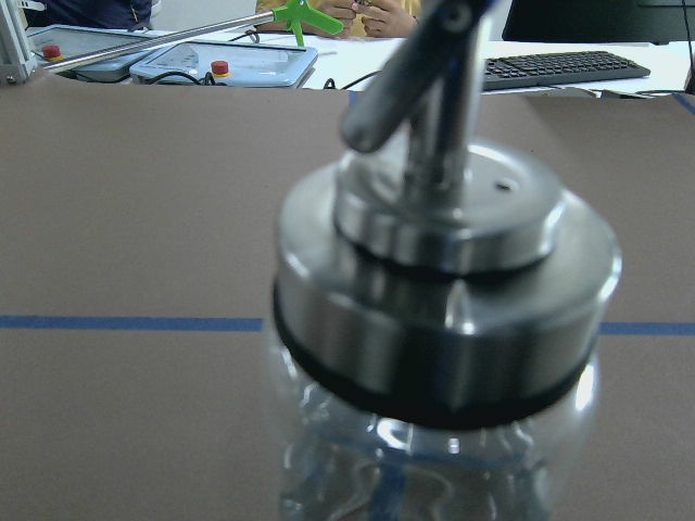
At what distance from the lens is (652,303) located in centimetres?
31.8

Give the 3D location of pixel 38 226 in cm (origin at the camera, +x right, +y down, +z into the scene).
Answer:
(-22.2, -2.3, 35.9)

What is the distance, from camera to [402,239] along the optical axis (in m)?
0.12

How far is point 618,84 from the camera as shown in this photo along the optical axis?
0.98 meters

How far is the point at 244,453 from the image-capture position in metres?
0.23

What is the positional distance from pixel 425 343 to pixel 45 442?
7.70 inches

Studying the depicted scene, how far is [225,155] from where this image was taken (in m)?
0.46

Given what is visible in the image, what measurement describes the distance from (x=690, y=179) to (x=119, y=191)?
0.50 m

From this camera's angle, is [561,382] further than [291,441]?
No

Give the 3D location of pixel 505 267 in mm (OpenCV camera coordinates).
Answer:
(42, 2, 134)

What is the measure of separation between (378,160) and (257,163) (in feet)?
1.08

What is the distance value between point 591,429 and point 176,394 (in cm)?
20.4

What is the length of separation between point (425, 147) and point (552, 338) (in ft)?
0.22

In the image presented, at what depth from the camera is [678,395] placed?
26.0cm

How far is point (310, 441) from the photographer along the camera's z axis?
0.23 metres

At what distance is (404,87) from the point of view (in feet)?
0.34

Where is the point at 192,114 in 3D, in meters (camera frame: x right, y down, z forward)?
(-0.165, -0.154, 0.534)

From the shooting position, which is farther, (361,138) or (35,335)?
(35,335)

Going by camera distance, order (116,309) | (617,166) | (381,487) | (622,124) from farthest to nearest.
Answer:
(622,124)
(617,166)
(116,309)
(381,487)

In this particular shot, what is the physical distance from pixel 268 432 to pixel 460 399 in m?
0.13

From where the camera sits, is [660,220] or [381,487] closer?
[381,487]

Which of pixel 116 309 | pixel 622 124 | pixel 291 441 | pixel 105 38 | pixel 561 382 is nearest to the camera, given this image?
pixel 561 382

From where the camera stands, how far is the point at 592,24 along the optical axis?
68.9cm
